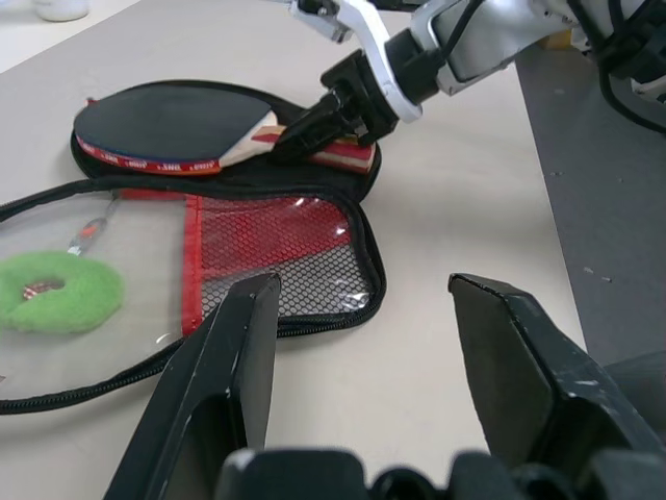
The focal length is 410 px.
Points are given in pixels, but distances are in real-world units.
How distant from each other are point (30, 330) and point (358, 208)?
8.09 inches

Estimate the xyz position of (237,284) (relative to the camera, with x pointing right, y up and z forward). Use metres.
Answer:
(-0.020, -0.007, 0.087)

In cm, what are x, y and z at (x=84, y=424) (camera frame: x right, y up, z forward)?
(-11.8, -8.2, 19.3)

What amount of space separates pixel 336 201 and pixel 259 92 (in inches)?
8.08

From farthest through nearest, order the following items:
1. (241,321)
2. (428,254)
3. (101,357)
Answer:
(428,254) > (101,357) > (241,321)

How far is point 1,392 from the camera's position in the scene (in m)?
0.203

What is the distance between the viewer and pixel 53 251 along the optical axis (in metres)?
0.264

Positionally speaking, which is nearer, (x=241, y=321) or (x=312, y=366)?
(x=241, y=321)

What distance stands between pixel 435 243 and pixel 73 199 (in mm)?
271

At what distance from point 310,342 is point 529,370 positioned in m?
0.173

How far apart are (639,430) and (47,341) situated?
26.1 cm

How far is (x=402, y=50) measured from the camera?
0.267 m

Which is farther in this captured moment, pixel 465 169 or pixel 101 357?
pixel 465 169

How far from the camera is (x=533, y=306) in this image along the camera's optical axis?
76mm

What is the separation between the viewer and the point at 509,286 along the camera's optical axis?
0.282 feet

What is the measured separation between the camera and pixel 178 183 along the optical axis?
302 mm

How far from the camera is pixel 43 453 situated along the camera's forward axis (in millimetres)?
184

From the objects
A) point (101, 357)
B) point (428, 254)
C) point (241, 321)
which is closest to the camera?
point (241, 321)

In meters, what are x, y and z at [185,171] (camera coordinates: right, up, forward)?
(-0.112, 0.062, 0.311)

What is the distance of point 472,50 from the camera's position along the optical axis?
25.8cm

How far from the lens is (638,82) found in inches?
9.57

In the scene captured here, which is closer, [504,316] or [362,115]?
[504,316]
